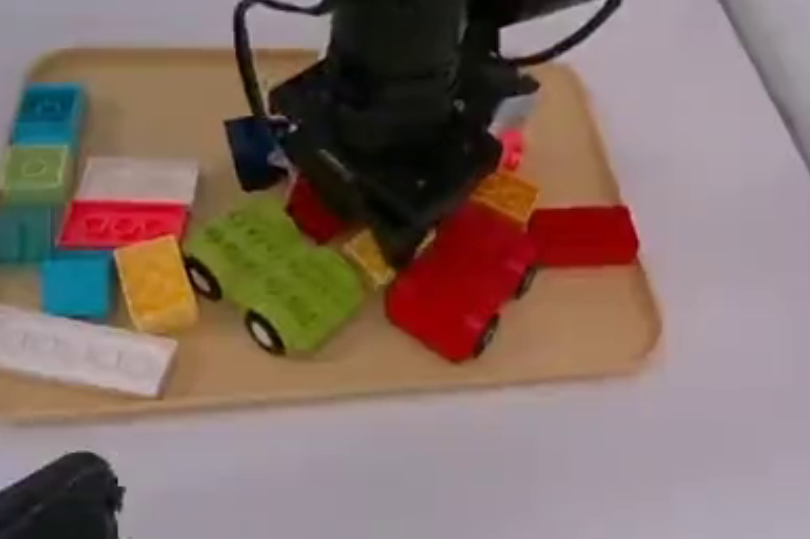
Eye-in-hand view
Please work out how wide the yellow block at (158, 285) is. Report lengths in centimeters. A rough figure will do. About 3 centimeters, judging by the image.
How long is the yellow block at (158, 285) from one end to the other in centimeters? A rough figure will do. Roughly 5 centimeters.
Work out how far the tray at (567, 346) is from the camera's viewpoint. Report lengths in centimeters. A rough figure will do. About 48 centimeters.
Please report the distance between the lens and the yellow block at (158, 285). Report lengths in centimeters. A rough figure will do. The camera is 44 centimeters from the yellow block at (158, 285).
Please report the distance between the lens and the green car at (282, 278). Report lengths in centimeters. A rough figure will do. Somewhere near 45 centimeters.
